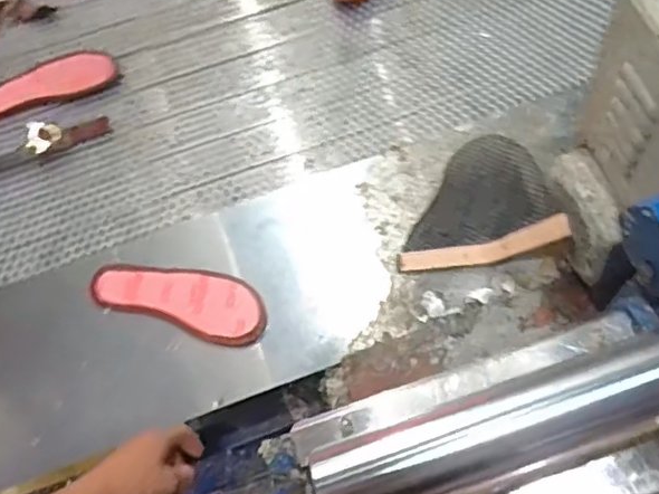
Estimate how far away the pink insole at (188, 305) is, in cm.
81.3
